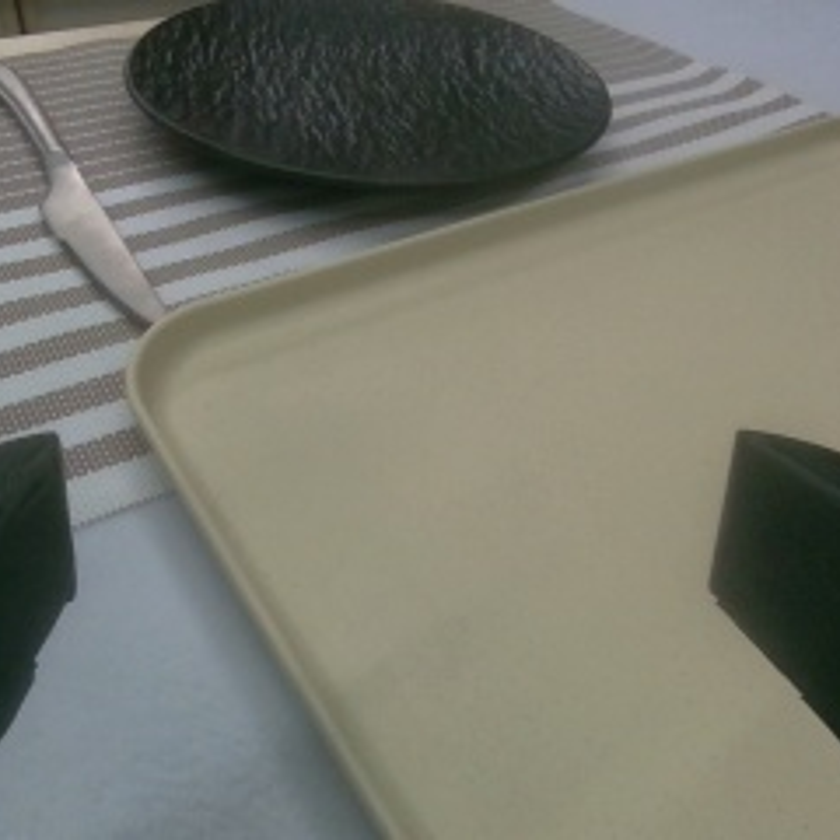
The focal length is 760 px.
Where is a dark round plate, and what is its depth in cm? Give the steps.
Position in the image: (341, 92)
Edges: (131, 92), (607, 92)
Apparent size = 607 - 131 = 476 px
True size ≈ 20.2 cm
Distance from the camera = focal length · true size / apparent size = 760 · 20.2 / 476 = 32.3 cm
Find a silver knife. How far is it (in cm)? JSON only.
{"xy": [75, 215], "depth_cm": 27.5}
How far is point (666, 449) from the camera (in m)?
0.209
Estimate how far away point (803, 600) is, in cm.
8.0
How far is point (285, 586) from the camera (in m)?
0.174
